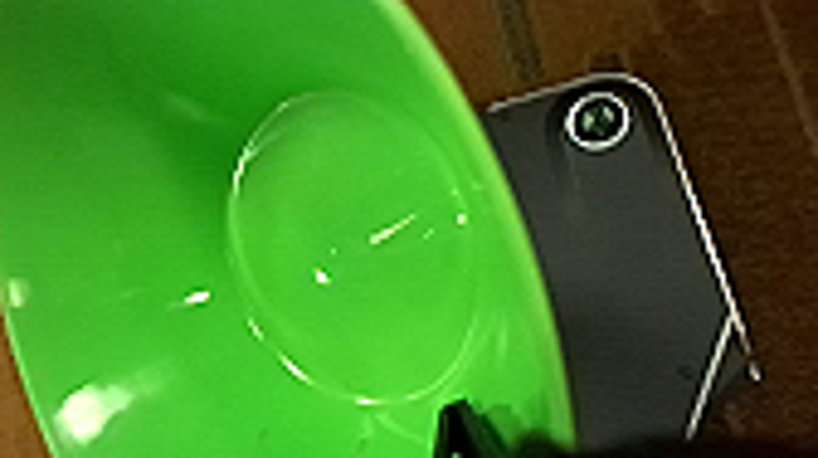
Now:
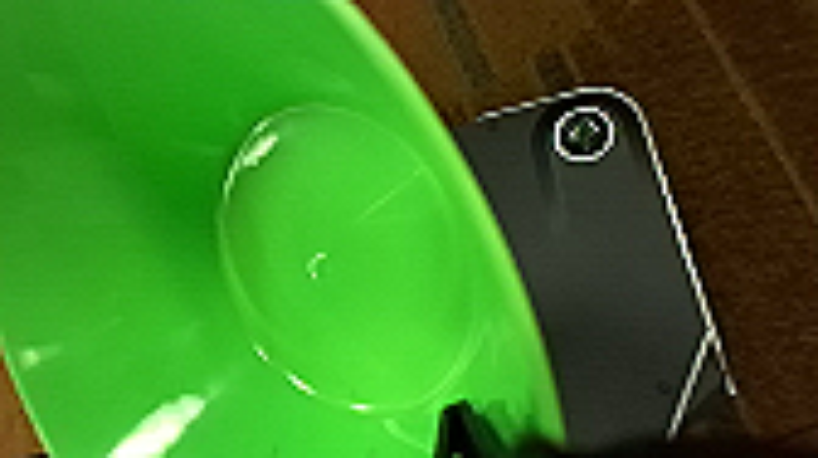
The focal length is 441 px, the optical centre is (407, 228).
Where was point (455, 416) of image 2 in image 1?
on the gripper
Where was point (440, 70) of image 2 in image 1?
[489, 60]
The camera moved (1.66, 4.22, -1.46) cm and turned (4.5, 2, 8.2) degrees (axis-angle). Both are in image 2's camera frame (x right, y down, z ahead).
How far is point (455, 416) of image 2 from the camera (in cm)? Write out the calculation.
Match in image 1: it moves with the camera, so can't triangulate
Depth by eye ~ 11.0 cm
